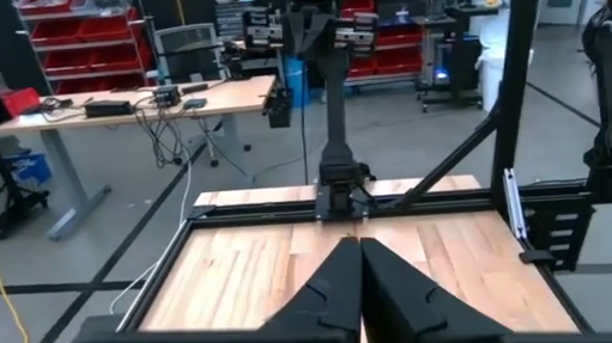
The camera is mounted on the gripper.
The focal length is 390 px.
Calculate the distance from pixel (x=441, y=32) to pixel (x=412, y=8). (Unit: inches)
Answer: 20.5 in.
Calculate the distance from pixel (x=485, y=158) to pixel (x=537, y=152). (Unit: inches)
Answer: 16.7 in.
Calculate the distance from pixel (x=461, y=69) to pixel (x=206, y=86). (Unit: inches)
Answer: 106.1 in.
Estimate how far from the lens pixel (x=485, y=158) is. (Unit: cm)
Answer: 301.5 cm.
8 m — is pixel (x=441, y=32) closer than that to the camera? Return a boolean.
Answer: True
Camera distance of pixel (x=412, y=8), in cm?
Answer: 446.2 cm.
